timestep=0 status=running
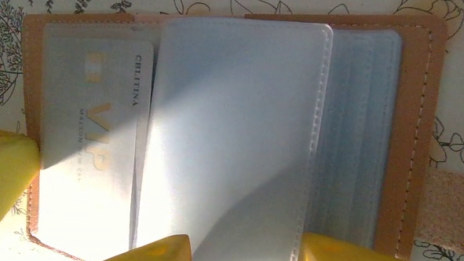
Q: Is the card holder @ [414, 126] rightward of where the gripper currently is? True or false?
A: True.
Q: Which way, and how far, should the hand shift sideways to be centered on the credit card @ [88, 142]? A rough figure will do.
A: My estimate is 6 centimeters to the left.
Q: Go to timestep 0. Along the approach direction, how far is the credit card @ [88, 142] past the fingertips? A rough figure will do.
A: 4 centimeters from the fingertips.
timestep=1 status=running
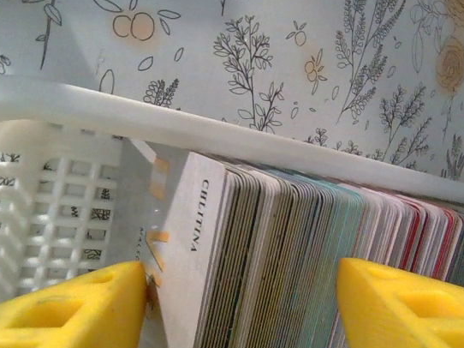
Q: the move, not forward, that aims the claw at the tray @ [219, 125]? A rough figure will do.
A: The move is 1 centimeter to the left and 4 centimeters up.
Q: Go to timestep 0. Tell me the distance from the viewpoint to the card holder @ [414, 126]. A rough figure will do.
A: The camera is 8 centimeters from the card holder @ [414, 126].
